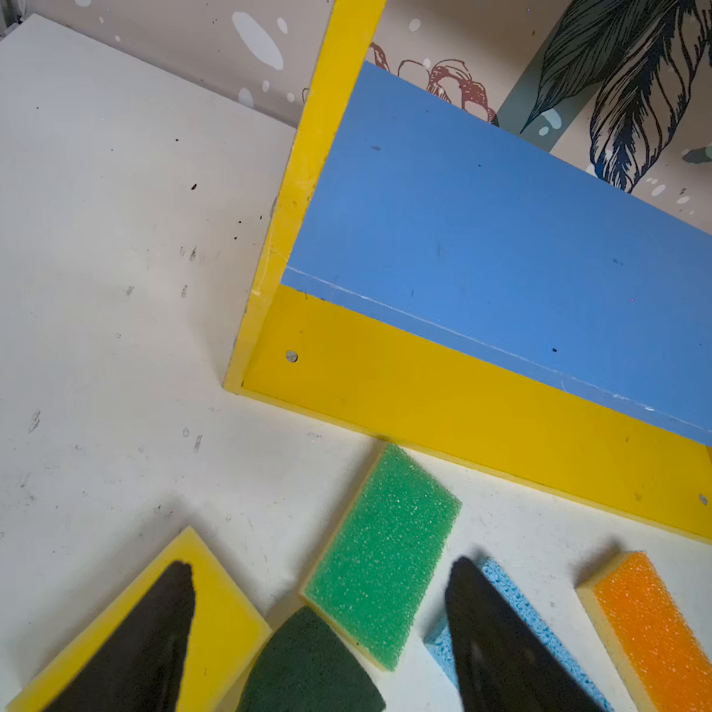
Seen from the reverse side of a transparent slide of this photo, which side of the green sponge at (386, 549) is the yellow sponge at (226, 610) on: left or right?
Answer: Right
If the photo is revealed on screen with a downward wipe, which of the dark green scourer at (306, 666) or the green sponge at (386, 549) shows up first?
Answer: The green sponge
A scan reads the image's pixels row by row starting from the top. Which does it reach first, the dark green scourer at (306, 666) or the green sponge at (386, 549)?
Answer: The green sponge
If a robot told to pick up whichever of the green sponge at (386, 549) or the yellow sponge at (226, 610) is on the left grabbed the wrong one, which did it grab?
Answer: The green sponge
